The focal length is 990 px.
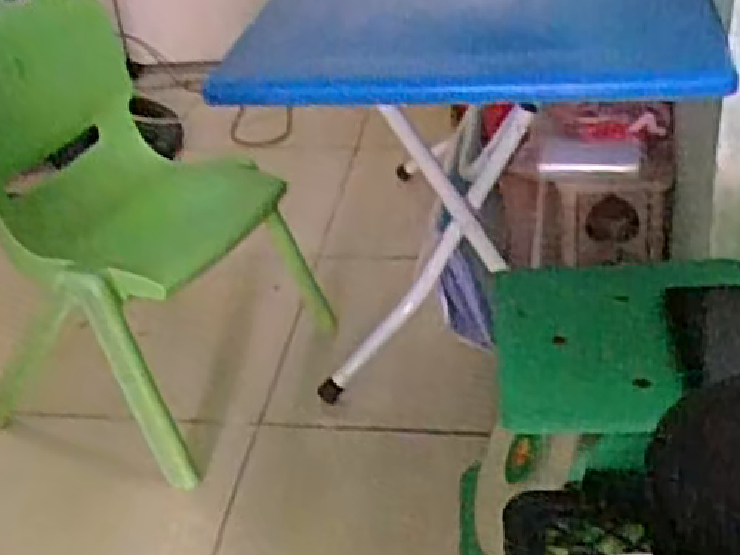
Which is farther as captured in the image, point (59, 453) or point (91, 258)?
point (59, 453)

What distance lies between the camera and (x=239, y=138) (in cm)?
203.7

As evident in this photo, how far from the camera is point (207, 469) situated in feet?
4.025

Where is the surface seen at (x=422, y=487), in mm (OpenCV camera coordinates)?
(64, 259, 1225)

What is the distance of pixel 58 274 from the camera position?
1.166 metres

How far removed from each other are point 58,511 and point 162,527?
19.6 cm

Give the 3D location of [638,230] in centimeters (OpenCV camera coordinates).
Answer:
(39.5, -7.0, 146.9)

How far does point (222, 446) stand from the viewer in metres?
1.271

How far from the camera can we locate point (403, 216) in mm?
2020

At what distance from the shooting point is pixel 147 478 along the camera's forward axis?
122.1 cm

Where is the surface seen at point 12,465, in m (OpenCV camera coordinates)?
(-0.495, 0.261, 1.352)

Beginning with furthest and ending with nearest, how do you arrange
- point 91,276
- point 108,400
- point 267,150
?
1. point 267,150
2. point 108,400
3. point 91,276

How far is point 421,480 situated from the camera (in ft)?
4.046

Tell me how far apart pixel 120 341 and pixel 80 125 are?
0.359 meters

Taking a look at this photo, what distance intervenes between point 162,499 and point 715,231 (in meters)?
0.700

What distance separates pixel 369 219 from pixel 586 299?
1.115 meters

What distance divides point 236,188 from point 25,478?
485 mm

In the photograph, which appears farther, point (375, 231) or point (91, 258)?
point (375, 231)

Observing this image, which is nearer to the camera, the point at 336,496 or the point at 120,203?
the point at 336,496

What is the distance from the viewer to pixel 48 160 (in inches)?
52.82

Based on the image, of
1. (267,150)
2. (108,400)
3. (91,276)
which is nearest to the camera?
(91,276)

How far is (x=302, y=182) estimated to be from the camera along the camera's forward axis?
6.779 ft

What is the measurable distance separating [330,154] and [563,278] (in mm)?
1062
